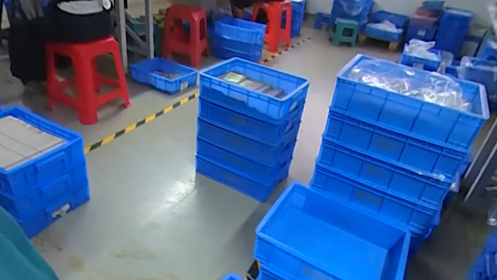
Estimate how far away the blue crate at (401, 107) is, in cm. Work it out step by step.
Opposite edges: (336, 79), (486, 120)
Actual size ≈ 46.3 cm
Size in the image = √((486 - 336)² + (120 - 79)²) = 156 px
Focal length ≈ 350 px
Depth = focal length × actual size / size in the image = 350 × 46.3 / 156 = 103.9 cm
